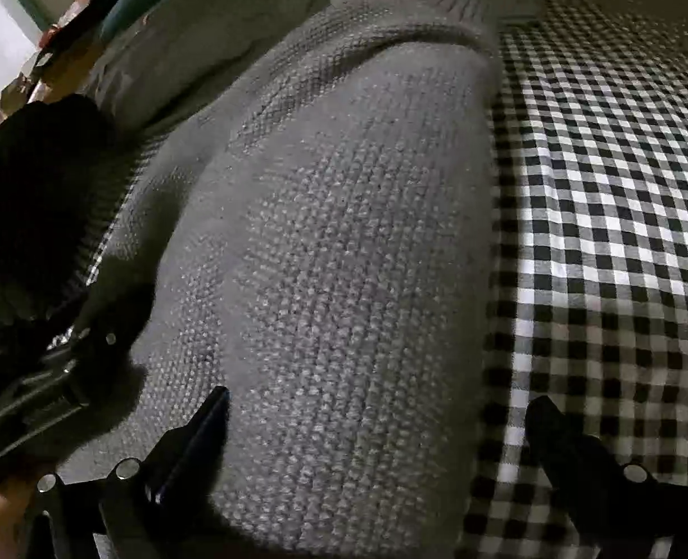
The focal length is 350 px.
How far away does the spot at x=176, y=99 sit from the point where this was shot? Reply in plain English.
The picture puts the spot at x=176, y=99 at a depth of 0.349 metres.

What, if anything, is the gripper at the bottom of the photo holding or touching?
Its open fingers are around or over the grey knitted fabric, but it's not clear that they are gripping it.

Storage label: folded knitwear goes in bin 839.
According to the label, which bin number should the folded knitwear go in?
Bin 839

Can you estimate how far the spot at x=145, y=82 is from the plain grey cloth at x=205, y=36? Reply in plain English.
The plain grey cloth at x=205, y=36 and the spot at x=145, y=82 sit about 0.111 metres from each other.

Pick the nearer of the spot at x=118, y=133 and the spot at x=240, y=25. Reply in plain English.
Between the spot at x=240, y=25 and the spot at x=118, y=133, the nearer to the camera turns out to be the spot at x=240, y=25.

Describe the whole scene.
A grey knitted garment or cloth lies folded on a black-and-white checked fabric. Black gripper parts show along the bottom and left edges, and there is a dark fuzzy shape at the left. More grey fabric and some unclear clutter are visible toward the top left.

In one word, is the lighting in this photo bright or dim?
Dim

